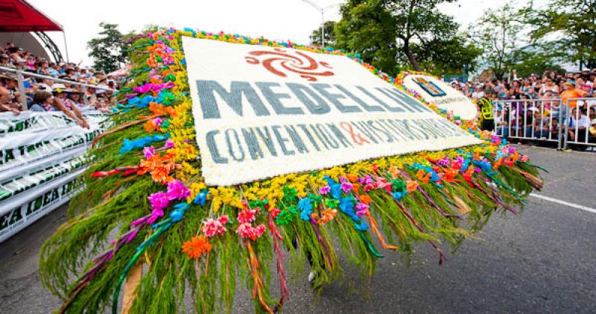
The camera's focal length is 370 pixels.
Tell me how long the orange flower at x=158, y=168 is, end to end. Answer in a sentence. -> A ruler laid along the orange flower at x=158, y=168 would read about 0.6 ft.
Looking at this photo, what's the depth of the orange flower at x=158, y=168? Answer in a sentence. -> In camera coordinates, the orange flower at x=158, y=168 has a depth of 5.6 ft.
